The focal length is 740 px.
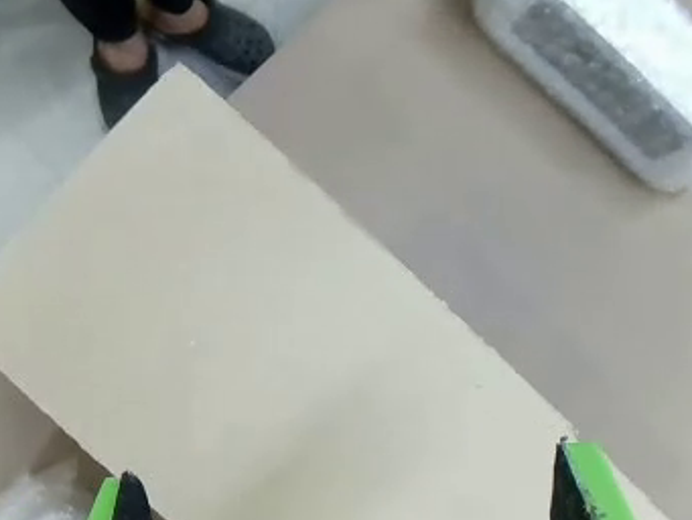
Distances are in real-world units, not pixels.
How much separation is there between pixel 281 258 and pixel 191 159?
45mm

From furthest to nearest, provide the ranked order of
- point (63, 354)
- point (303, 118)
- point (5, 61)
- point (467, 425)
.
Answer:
point (5, 61), point (303, 118), point (467, 425), point (63, 354)

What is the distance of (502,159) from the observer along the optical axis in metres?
0.39

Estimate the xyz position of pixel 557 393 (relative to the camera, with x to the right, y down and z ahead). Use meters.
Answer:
(0.115, 0.072, 0.385)

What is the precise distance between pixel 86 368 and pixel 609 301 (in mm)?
286

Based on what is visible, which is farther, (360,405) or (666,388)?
(666,388)

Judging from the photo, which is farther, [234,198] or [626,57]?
[626,57]

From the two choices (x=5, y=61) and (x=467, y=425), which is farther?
(x=5, y=61)

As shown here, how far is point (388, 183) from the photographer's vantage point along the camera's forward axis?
37.6 cm

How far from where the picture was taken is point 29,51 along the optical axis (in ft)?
3.95

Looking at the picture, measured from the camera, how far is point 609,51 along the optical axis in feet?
1.08

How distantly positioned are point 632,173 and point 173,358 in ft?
0.96

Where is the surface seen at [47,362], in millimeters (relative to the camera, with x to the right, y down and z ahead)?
(-101, 35, 233)

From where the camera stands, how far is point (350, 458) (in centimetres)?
24.8

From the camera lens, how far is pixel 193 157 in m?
0.24

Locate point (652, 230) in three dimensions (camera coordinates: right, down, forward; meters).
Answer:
(0.180, -0.018, 0.406)

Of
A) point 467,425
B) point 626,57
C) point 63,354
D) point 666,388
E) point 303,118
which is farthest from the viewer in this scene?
point 666,388

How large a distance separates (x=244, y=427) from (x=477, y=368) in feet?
0.28

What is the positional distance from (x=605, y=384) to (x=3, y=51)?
1.20 metres

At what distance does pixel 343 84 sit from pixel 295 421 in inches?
7.72

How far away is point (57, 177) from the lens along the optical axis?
1194mm

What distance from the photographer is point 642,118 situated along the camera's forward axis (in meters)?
0.35

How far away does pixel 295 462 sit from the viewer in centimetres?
24.5
